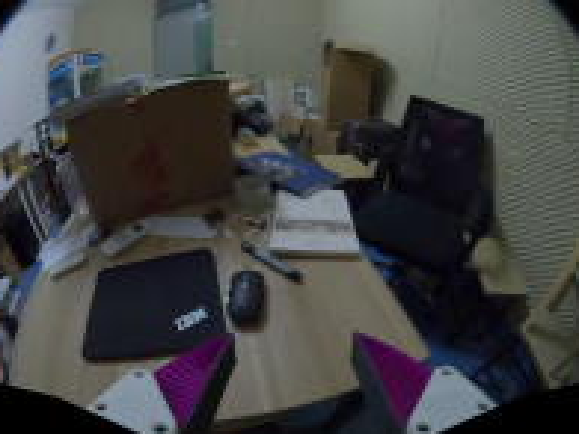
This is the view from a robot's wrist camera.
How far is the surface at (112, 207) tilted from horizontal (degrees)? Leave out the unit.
88
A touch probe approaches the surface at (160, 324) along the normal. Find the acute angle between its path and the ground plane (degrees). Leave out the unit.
89
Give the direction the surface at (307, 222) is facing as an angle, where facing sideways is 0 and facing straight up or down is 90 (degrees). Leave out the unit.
88
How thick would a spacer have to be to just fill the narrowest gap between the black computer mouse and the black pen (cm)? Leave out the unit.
4.4
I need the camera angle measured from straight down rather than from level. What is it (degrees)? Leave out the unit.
57
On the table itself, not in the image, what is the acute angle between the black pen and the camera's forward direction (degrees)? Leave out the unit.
51
